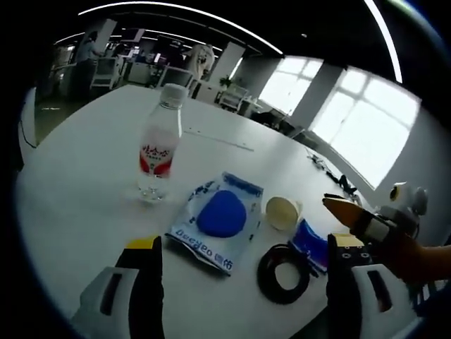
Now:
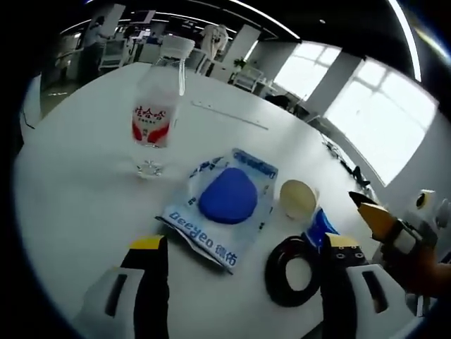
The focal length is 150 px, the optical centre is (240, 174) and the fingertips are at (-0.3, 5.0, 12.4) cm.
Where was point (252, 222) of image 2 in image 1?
[243, 234]
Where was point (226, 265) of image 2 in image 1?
[224, 270]
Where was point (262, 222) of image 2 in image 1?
[251, 234]
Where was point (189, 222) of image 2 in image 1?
[192, 237]
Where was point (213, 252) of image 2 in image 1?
[212, 259]
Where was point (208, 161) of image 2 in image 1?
[202, 185]
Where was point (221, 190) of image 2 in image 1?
[215, 210]
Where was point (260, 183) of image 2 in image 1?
[248, 201]
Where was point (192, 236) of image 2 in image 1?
[195, 247]
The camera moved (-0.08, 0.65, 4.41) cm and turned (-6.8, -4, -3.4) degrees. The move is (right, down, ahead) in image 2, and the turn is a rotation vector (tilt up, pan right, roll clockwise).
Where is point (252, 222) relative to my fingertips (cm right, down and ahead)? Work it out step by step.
Same point in image 1: (243, 234)
Lens distortion: small
Without the rotation = (243, 234) rotated by (6.8, 4, 3.4) degrees = (250, 215)
Parallax in y = 215 − 222 = -7 px, too small to triangulate
Depth by eye ≈ 20.3 cm
Right of the camera ≈ 1.7 cm
Down from the camera ≈ 6.7 cm
From the fingertips = (right, down, depth) − fingertips = (1.7, 6.7, 20.3) − (-0.3, 5.0, 12.4) = (2.0, 1.7, 7.9) cm
Between the fingers? no
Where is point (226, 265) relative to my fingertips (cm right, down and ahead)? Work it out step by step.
Same point in image 1: (224, 270)
Lens distortion: too large to triangulate
Depth by eye ≈ 13.6 cm
Right of the camera ≈ -1.5 cm
Down from the camera ≈ 9.7 cm
From the fingertips = (right, down, depth) − fingertips = (-1.5, 9.7, 13.6) − (-0.3, 5.0, 12.4) = (-1.2, 4.7, 1.2) cm
Between the fingers? no
